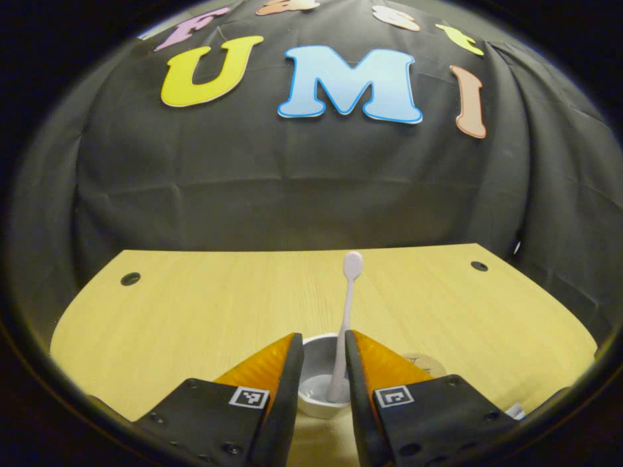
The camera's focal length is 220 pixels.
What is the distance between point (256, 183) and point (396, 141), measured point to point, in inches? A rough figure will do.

16

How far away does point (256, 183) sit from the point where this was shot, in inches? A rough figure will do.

21

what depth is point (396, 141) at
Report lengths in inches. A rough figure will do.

20

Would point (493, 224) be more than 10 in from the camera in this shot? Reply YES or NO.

YES

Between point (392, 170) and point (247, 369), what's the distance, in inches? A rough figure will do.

23

